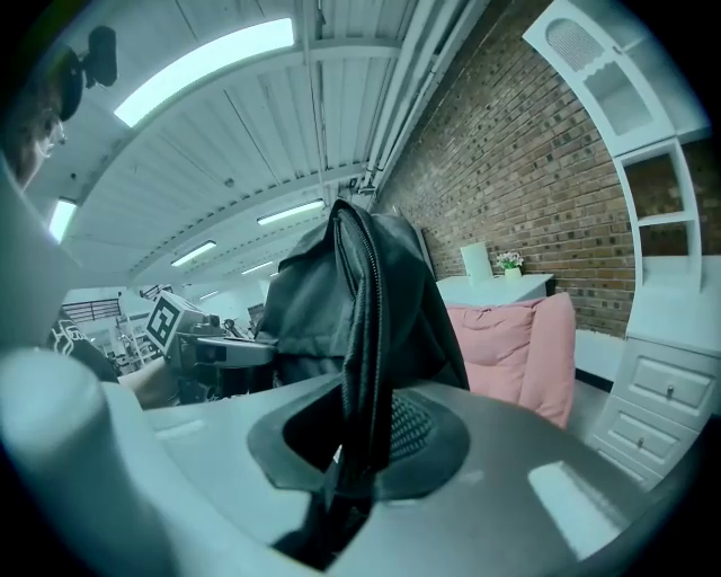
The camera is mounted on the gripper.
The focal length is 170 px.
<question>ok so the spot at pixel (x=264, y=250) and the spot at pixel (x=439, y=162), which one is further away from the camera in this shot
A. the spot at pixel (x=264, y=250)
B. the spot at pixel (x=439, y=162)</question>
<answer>A</answer>
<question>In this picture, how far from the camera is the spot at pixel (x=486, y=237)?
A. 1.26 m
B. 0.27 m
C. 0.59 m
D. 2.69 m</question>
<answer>A</answer>
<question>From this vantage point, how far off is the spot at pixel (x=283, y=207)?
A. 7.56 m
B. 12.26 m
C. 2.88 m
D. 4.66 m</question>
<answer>C</answer>
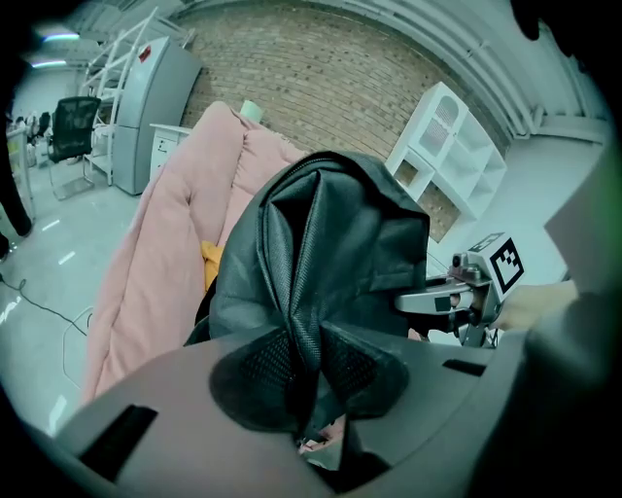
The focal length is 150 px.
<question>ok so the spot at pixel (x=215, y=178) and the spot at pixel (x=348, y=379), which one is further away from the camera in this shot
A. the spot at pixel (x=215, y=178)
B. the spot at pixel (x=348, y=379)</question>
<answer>A</answer>
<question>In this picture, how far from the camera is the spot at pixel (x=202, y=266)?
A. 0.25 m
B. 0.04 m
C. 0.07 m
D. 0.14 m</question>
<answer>A</answer>
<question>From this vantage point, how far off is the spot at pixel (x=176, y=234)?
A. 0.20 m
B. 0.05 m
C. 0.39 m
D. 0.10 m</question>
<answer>A</answer>
